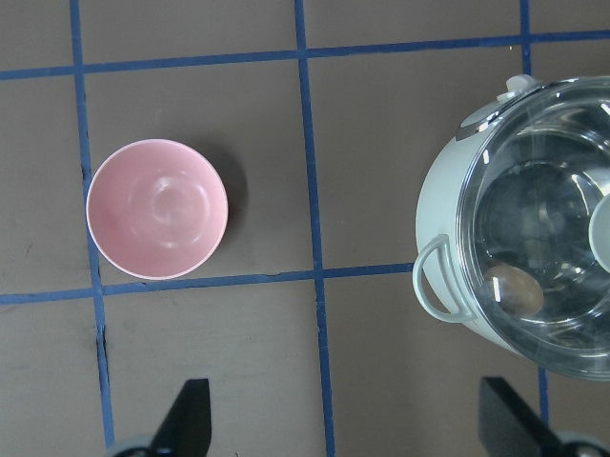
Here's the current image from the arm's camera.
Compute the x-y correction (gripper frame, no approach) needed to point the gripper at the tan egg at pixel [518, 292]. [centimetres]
right: 18.5 / down: 2.8
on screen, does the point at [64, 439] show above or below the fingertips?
below
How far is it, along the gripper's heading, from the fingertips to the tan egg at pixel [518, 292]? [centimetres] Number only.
25.1
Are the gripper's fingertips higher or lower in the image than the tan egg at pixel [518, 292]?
lower
